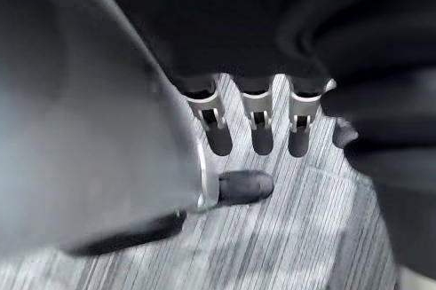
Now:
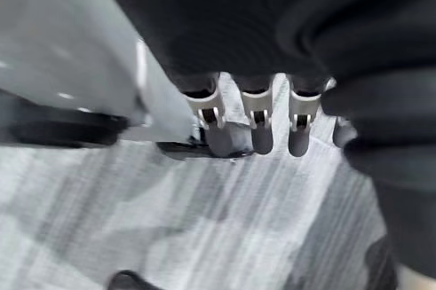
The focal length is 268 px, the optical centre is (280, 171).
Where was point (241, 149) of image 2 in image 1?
[257, 194]
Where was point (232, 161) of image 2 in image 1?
[248, 207]
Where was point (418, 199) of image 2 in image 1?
on the gripper
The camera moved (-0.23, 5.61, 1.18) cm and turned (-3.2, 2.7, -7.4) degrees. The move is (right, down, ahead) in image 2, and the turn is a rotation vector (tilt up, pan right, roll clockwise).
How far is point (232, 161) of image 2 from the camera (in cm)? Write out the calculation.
Same point in image 1: (248, 207)
Lens distortion: small
Corrected for the turn = (248, 207) rotated by (3.2, -2.7, 7.4) degrees = (232, 187)
Parallax in y = 187 − 161 = 26 px
Pixels from centre = 187 − 171 = 16 px
Depth = (focal length × move down − pixels from centre × move ahead) ÷ parallax = (268 × 5.61 − 16 × 1.18) ÷ 26 = (1503.48 − 18.88) ÷ 26 = 1484.6 ÷ 26 = 57.1 cm
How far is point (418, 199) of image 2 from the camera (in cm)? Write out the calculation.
Same point in image 1: it moves with the camera, so can't triangulate
Depth by eye ≈ 6.1 cm
